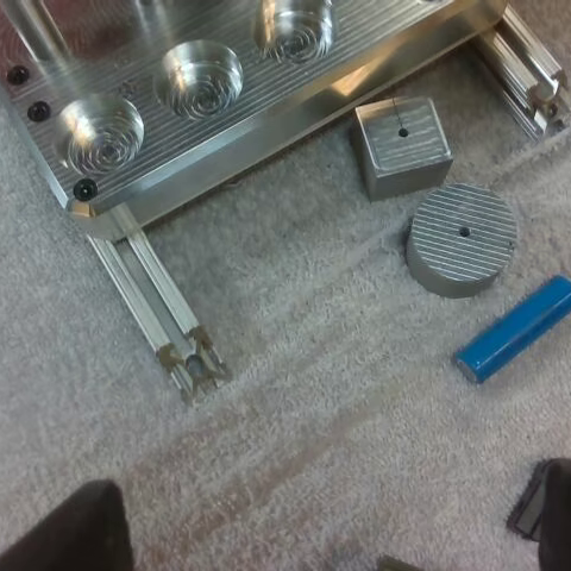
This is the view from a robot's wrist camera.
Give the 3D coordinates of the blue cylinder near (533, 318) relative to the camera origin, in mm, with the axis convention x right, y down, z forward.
(106, 9, 344)
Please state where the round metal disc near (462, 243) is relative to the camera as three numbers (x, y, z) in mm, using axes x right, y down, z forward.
(72, -26, 342)
